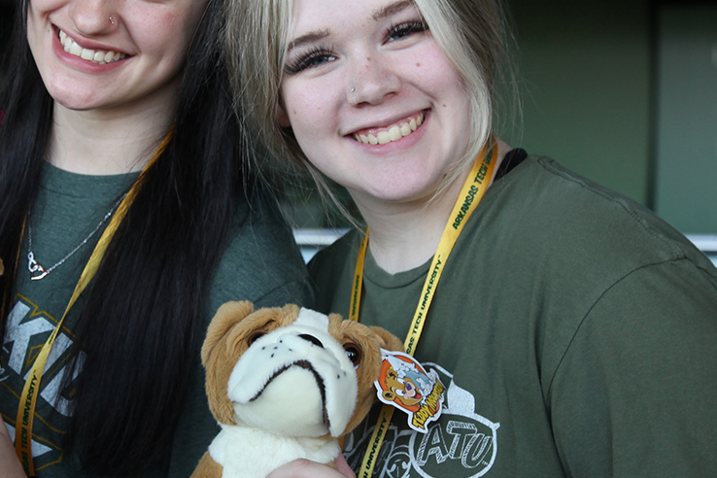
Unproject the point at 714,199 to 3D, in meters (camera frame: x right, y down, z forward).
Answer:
(2.19, -0.24, 6.67)

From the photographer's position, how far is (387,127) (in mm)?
1022

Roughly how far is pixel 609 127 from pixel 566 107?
304mm

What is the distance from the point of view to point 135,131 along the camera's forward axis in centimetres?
121

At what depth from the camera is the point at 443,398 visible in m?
0.96

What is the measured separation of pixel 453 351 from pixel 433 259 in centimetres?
10

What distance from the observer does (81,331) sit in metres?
1.09

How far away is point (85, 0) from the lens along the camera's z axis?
109cm

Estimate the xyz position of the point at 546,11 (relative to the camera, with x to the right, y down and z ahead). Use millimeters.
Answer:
(1232, -1511, 7012)

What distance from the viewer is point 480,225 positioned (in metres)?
1.00

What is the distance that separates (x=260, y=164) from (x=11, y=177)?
301mm

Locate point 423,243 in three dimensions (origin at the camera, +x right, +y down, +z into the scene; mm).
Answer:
(64, 4, 1058)

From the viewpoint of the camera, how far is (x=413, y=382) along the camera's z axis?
0.91 m

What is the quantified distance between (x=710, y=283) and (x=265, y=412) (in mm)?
386

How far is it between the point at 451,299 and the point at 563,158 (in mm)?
6082

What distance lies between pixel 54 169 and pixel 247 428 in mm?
471

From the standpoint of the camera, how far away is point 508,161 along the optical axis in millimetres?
1060

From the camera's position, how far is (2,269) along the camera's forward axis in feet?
3.06

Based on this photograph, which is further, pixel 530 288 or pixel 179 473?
pixel 179 473

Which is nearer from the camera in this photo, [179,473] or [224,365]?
[224,365]

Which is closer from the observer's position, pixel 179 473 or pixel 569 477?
pixel 569 477
